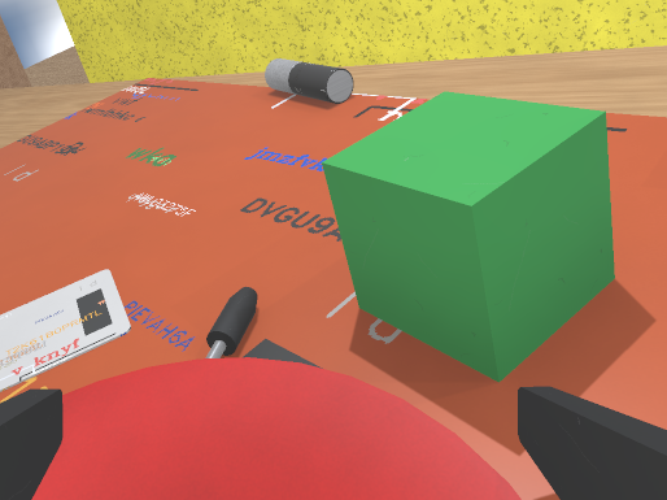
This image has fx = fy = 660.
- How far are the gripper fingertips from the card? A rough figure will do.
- 15 centimeters away.
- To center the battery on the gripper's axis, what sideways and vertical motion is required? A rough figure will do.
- Move the gripper 2 centimeters right and 11 centimeters up.
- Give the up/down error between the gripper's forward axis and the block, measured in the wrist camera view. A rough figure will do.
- Move 4 centimeters up.
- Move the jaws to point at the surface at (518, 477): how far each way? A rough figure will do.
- Shift 5 centimeters right and 2 centimeters down.
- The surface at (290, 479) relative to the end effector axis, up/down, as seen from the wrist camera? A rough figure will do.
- You need 2 centimeters down.
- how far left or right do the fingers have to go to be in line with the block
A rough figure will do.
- It's 4 centimeters right.
